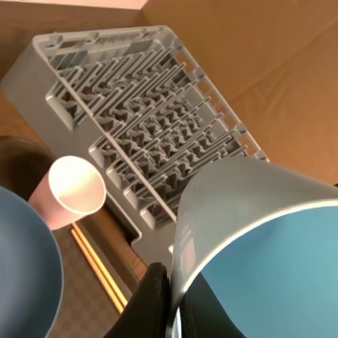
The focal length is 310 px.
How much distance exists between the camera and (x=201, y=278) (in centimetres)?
7.9

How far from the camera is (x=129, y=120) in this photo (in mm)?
602

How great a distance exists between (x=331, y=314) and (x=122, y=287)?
14.36 inches

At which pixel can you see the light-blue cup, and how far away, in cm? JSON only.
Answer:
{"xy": [311, 253], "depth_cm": 13.0}

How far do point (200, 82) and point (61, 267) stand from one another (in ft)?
2.147

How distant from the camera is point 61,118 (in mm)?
438

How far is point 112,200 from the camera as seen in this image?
46.5 cm

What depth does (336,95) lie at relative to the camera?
33.26 inches

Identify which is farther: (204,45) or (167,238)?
(204,45)

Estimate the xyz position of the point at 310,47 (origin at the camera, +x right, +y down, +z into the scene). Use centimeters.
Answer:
(38.7, -33.3, 82.4)

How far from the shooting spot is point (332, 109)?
864 millimetres

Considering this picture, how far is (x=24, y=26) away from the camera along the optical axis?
563 mm

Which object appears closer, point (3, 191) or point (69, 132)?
point (3, 191)

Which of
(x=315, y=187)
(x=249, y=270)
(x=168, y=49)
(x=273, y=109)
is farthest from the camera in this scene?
(x=273, y=109)

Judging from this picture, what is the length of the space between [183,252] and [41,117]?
0.421 metres

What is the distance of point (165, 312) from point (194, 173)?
0.623m

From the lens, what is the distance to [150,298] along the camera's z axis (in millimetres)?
69

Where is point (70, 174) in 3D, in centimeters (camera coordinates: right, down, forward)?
(-12.5, 0.7, 39.1)
